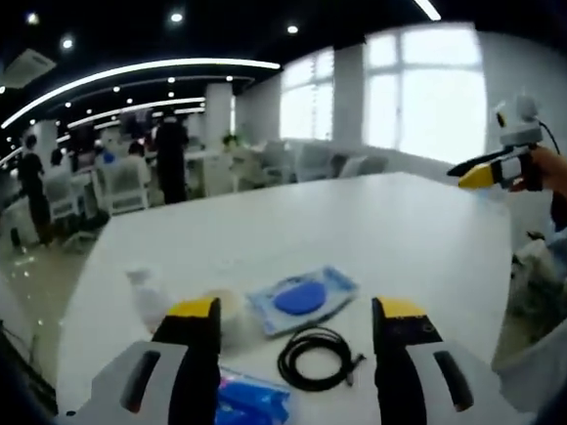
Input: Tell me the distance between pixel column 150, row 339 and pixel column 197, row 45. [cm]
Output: Approx. 428.7 cm
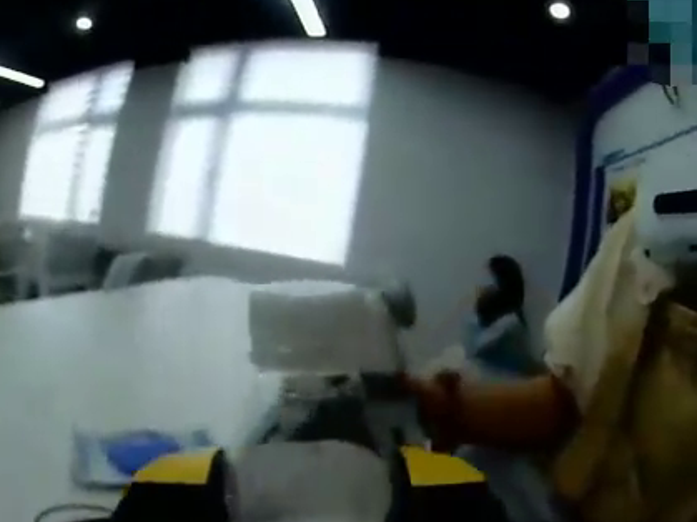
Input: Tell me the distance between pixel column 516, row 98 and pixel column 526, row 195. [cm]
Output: Approx. 74.5 cm
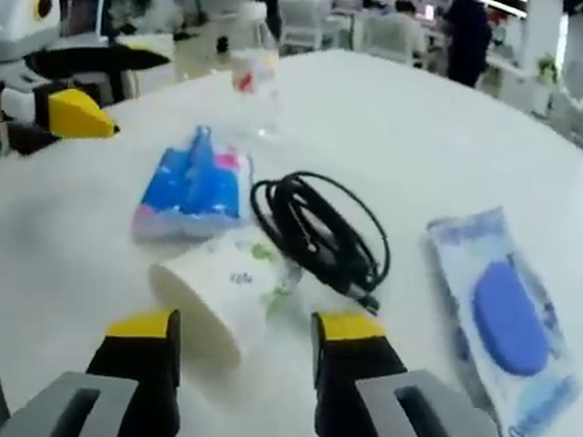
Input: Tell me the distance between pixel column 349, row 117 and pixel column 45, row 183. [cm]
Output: Approx. 45.9 cm
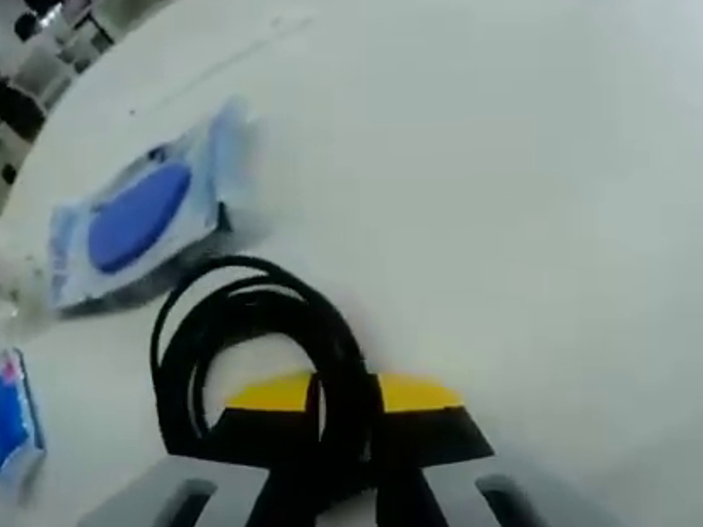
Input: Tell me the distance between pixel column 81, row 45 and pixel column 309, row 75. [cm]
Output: Approx. 348.9 cm
